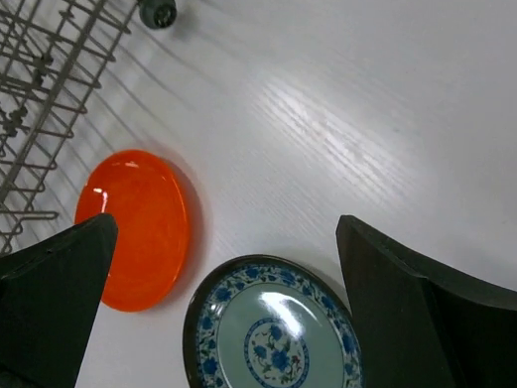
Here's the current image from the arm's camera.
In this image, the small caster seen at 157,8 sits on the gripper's left.
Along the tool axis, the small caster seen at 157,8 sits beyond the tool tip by 0.248 meters.
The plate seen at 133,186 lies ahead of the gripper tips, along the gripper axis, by 0.154 meters.
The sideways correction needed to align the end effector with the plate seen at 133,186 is 0.099 meters left.
